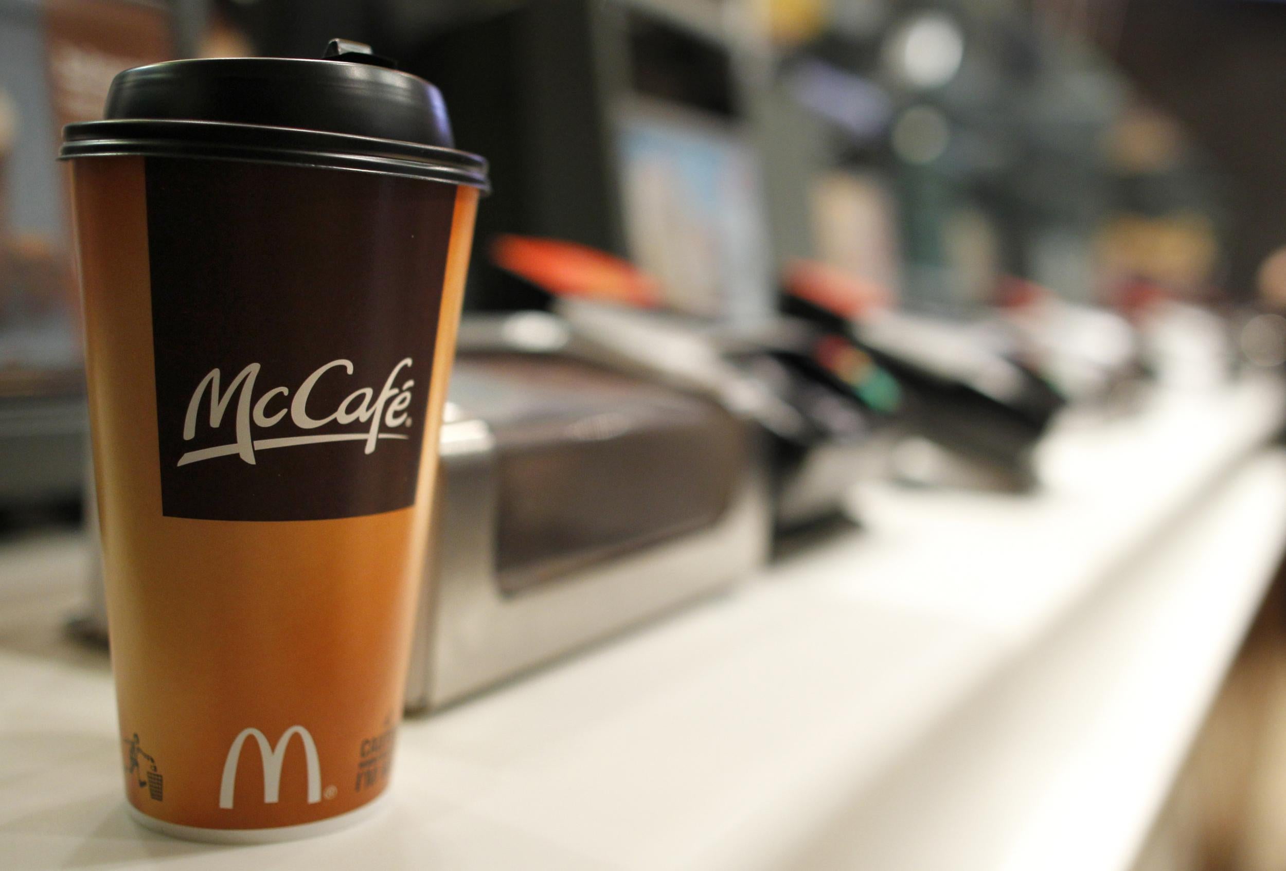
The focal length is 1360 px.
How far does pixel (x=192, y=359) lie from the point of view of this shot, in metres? 0.285 metres.
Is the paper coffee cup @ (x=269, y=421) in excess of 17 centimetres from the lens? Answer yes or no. Yes.
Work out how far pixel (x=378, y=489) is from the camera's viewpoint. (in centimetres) 30.5 centimetres.
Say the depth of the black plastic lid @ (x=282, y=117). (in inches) 11.0 inches.
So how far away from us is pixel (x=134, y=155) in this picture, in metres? 0.276 metres.
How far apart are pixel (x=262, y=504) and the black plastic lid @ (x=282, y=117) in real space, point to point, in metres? 0.081 metres.
